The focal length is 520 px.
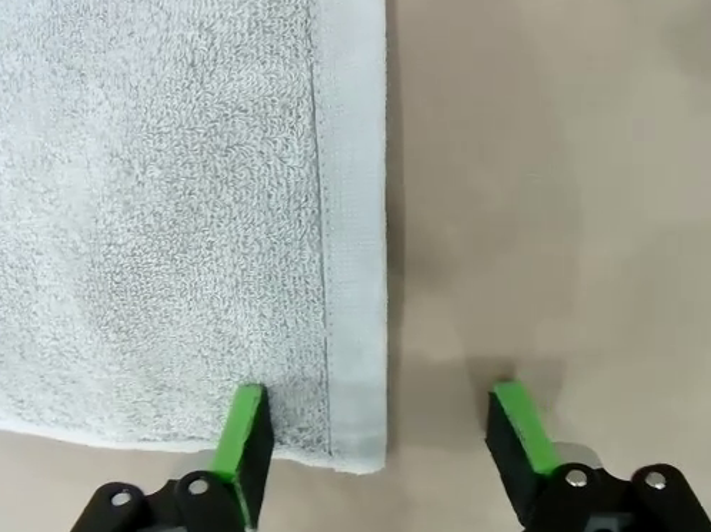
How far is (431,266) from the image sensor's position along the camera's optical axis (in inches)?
5.25

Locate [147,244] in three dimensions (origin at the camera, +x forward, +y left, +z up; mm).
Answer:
(138, 58, 6)

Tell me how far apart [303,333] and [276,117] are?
58 millimetres

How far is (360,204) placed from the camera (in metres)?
0.130

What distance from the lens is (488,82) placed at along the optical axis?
0.117m

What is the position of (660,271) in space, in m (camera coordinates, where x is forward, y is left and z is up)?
(0.128, -0.085, -0.002)

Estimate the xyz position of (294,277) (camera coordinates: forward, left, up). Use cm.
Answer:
(13.7, 1.6, -0.3)

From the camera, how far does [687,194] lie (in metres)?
0.121

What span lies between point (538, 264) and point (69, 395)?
0.158 meters

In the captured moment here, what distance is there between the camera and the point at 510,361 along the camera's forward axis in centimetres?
14.0

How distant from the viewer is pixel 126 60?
12.2cm

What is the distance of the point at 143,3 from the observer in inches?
4.58

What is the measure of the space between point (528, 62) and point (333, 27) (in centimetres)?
4.8

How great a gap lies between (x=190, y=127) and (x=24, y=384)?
0.381ft

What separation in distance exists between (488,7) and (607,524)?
0.392 feet

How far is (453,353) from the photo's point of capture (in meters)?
0.141

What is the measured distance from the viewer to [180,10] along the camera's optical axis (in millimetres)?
117

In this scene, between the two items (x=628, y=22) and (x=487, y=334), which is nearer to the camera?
(x=628, y=22)

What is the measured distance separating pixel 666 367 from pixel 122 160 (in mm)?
170

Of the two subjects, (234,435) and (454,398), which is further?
(454,398)
